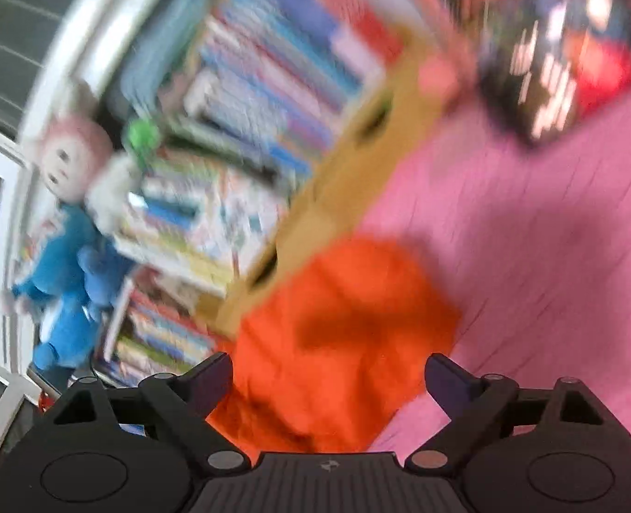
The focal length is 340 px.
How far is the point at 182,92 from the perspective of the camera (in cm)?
39.0

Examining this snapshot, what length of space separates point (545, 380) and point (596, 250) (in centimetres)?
7.2

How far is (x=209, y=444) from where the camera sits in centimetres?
5.9

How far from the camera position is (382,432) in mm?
201

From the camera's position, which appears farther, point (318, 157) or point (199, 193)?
point (199, 193)

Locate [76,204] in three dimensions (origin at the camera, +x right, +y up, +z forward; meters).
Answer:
(-0.414, 0.095, 0.494)

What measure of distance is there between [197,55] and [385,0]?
0.783ft

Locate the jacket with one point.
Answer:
(345,328)

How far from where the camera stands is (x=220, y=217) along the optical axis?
1.366 feet

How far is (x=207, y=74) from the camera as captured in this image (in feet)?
1.19

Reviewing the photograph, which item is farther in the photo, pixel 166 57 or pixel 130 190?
pixel 130 190

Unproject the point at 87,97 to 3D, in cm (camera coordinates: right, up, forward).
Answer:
(-40.8, 28.9, 47.3)

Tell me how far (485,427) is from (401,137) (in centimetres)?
36.0

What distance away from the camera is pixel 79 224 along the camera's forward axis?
0.48 metres

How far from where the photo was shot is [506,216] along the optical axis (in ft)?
0.69

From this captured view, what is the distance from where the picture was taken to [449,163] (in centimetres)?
30.5

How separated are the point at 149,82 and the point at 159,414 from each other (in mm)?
485
